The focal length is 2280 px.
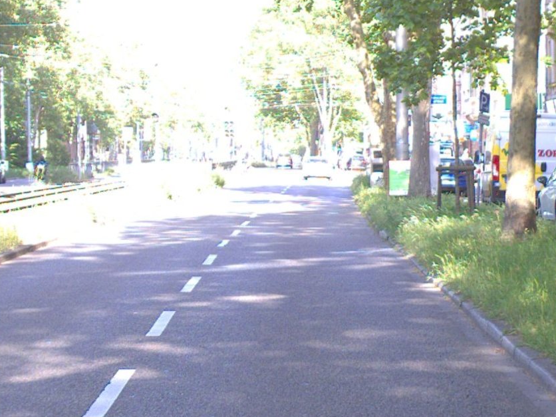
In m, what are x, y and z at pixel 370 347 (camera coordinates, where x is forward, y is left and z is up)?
(17.83, -0.72, -1.08)

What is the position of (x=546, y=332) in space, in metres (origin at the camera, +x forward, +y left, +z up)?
(17.48, -2.06, -0.94)

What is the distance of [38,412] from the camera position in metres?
13.3

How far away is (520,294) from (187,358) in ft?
13.8

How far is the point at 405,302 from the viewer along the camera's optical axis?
75.9 feet

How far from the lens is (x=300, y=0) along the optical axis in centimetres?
7657

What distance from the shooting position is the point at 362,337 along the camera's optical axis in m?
18.8

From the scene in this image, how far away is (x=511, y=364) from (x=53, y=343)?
150 inches

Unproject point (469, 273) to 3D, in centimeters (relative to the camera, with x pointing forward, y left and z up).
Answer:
(2538, -213, -72)

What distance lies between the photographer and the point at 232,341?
1832cm

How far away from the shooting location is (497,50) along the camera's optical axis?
41.5m

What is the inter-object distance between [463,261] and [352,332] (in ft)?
25.2

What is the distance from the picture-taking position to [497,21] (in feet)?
140

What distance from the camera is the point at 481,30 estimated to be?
140ft

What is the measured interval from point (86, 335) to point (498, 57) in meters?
23.3

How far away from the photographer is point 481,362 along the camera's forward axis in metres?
16.8
